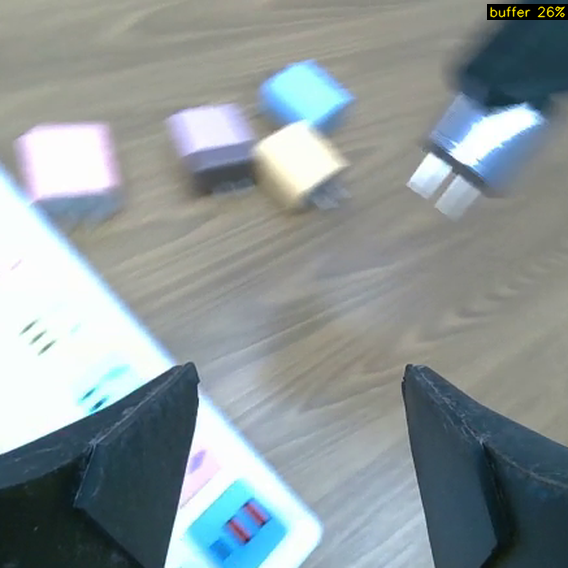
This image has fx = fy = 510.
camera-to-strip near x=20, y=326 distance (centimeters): 22.7
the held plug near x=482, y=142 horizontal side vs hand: right
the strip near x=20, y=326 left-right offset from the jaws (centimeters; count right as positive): -12.9
